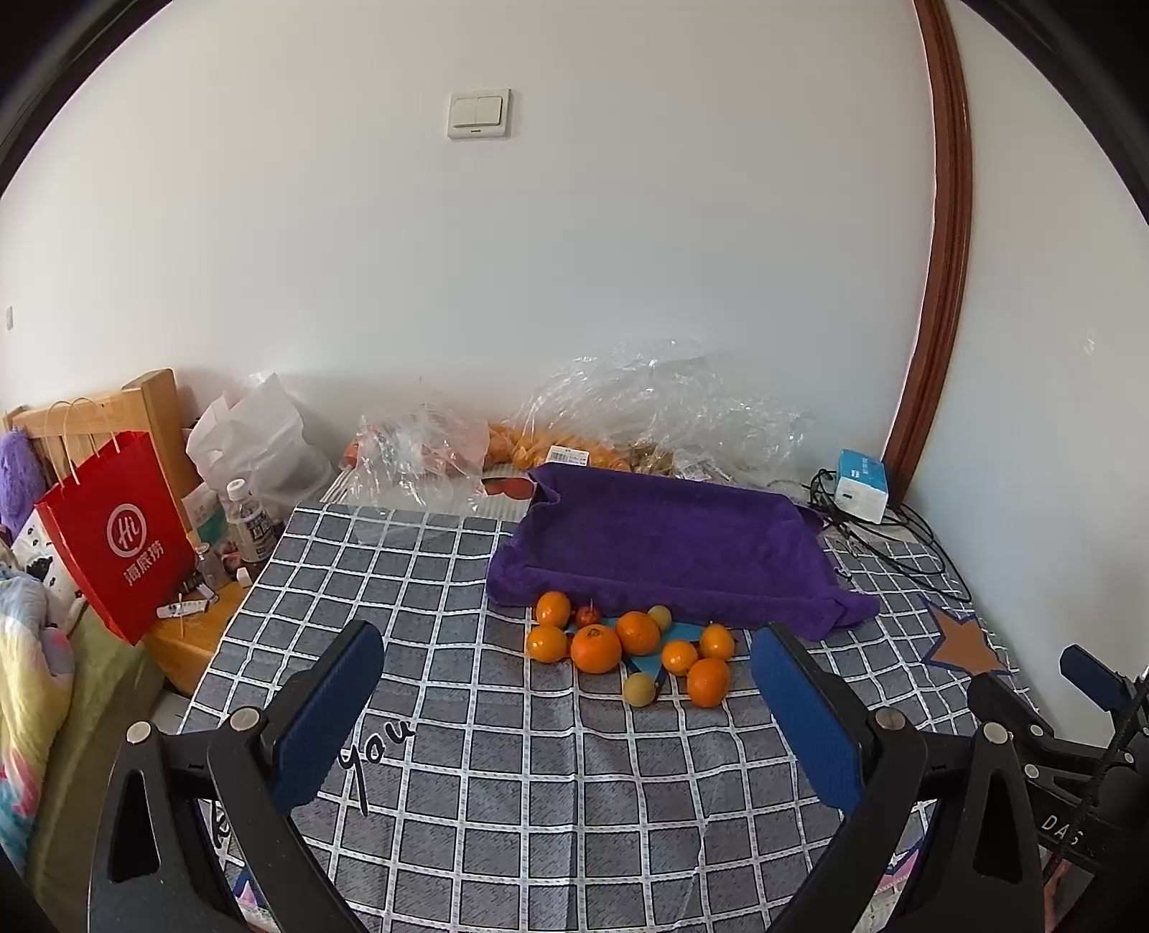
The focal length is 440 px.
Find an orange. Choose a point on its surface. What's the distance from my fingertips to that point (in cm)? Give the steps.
Where the fingertips would meet: at (566, 613), depth: about 13.1 cm
Orange: at (596, 649), depth: about 33.8 cm
Forward = object depth - fingertip depth = 33.8 - 13.1 = 20.7 cm
Right of the fingertips: about 2.3 cm
Down from the fingertips: about 8.6 cm
Straight-line distance = sqrt(forward^2 + right^2 + down^2) = sqrt(20.7^2 + 2.3^2 + 8.6^2) = 22.5 cm
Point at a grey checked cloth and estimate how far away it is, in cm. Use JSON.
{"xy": [496, 789], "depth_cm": 25.2}
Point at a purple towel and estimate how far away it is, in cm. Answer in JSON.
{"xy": [740, 558], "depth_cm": 48.3}
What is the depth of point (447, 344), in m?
0.627
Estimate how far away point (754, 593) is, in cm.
43.3
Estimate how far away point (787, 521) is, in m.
0.505
